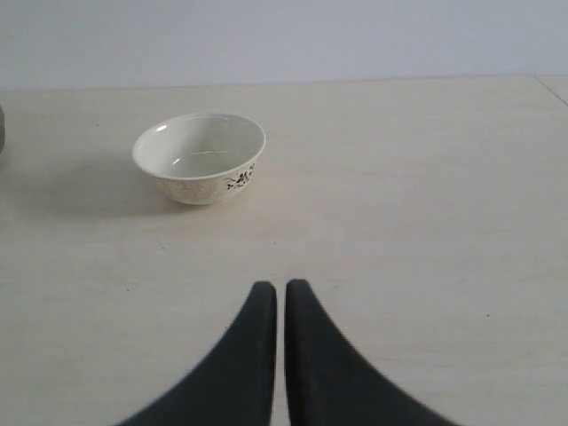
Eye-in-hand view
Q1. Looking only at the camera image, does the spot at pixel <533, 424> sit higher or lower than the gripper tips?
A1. Lower.

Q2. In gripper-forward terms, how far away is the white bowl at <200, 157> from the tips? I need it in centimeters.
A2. 35.6 cm.

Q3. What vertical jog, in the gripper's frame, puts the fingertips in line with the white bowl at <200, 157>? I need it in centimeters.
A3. Down by 5.5 cm.

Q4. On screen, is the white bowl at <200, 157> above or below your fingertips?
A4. Above.

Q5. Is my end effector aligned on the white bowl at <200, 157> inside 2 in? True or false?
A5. False.

